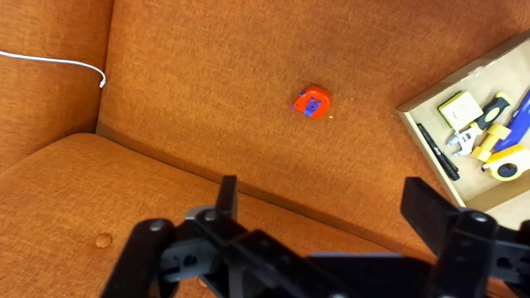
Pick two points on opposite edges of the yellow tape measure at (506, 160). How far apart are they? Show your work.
Physical span ≈ 5.6 cm
Edges: (502, 150), (514, 179)
Apparent span = √((514 - 502)² + (179 - 150)²) = 31 px
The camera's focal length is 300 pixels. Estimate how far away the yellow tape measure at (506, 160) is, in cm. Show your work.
Distance = focal length · physical span / apparent span = 300 · 5.6 / 31 = 54.2 cm
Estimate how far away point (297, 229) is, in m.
0.594
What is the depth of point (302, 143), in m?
0.614
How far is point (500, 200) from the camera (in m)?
0.556
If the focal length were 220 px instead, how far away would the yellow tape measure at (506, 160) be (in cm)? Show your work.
Distance = focal length · physical span / apparent span = 220 · 5.6 / 31 = 39.7 cm
